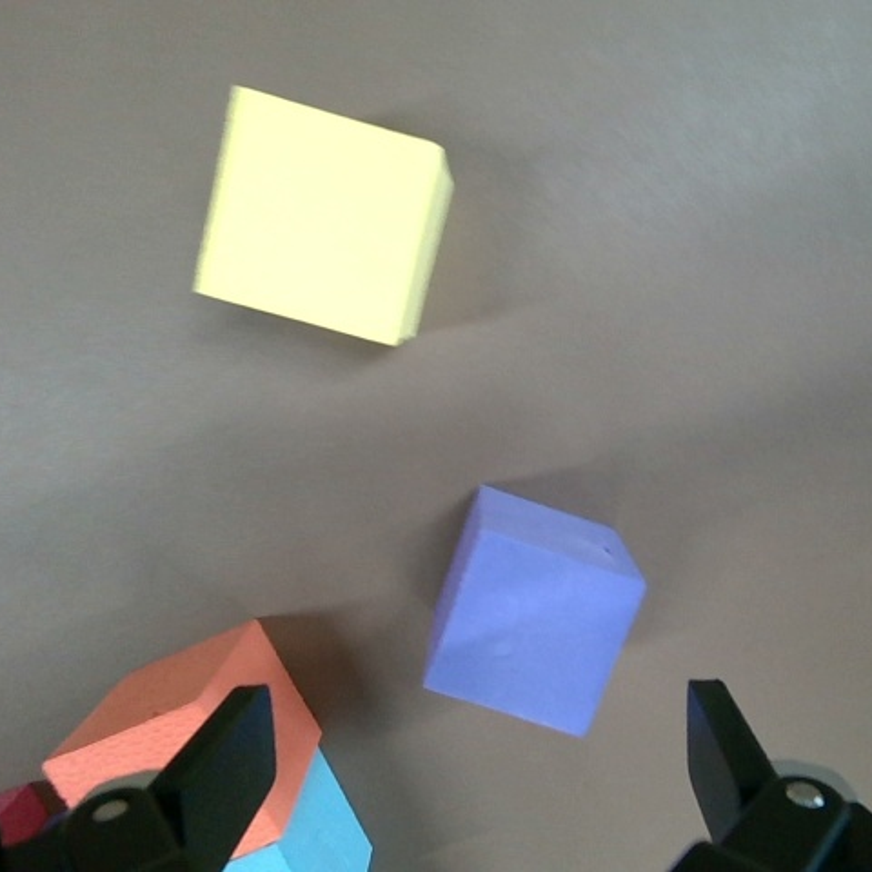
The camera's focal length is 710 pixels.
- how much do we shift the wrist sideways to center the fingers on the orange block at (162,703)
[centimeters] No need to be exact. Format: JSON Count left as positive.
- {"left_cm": 11}
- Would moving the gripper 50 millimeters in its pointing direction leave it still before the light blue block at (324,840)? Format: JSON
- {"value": true}
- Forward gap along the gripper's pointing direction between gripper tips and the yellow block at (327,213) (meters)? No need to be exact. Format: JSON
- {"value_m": 0.06}
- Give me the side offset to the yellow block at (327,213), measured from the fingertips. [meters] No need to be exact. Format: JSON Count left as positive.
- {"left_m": 0.05}
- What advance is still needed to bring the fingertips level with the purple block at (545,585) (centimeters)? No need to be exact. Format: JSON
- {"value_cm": 7}
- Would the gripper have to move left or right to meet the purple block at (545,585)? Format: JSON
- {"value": "right"}
